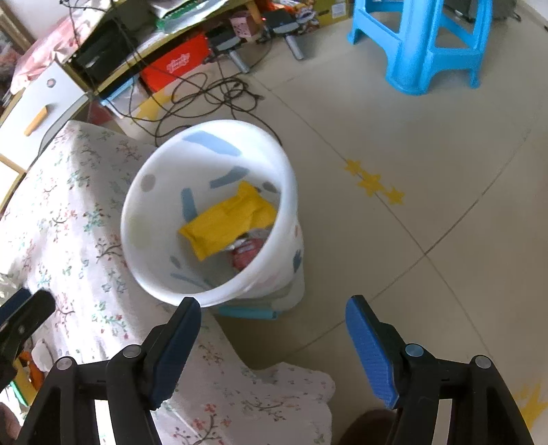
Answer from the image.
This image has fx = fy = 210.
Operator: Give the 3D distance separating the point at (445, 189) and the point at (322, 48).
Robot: 63.5 centimeters
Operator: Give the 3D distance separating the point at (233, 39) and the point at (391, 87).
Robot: 52.2 centimeters
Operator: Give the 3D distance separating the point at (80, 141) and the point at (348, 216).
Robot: 52.5 centimeters
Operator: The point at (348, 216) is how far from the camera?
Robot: 49.0 centimeters
